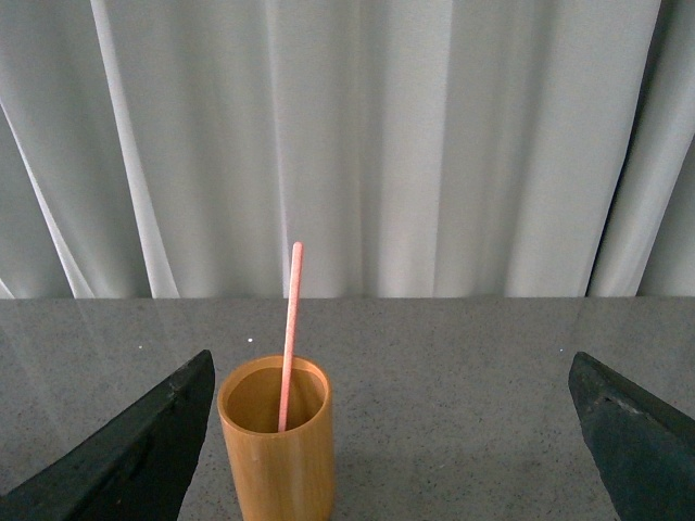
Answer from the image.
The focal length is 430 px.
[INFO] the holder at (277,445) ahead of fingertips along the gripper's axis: 10.4 centimetres.
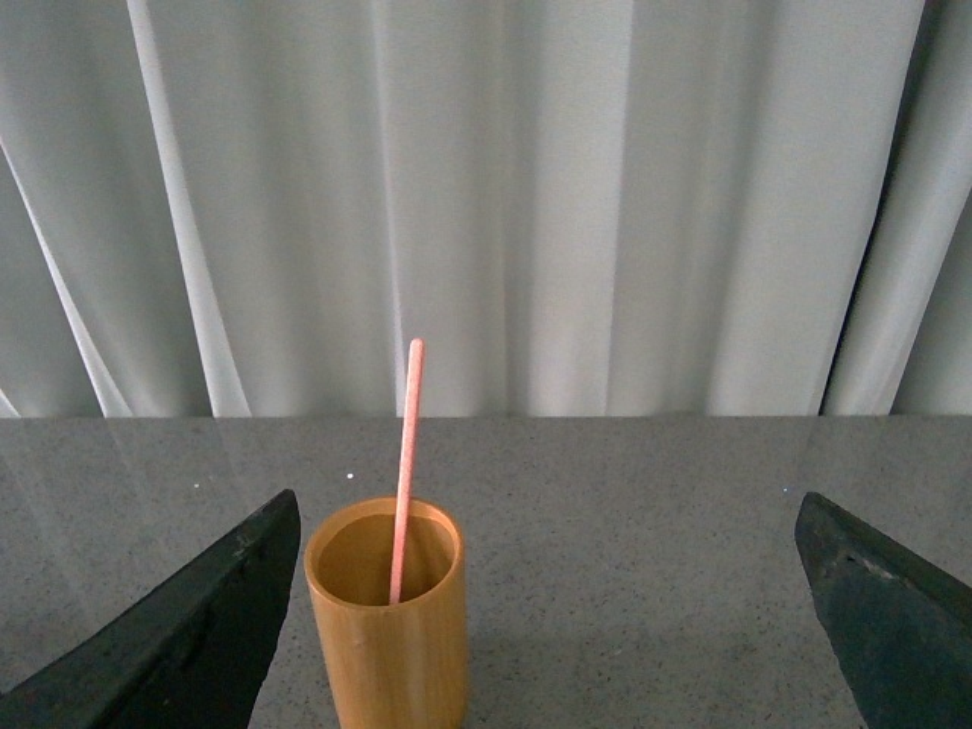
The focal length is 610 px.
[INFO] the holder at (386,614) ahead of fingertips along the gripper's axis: 10.4 centimetres.
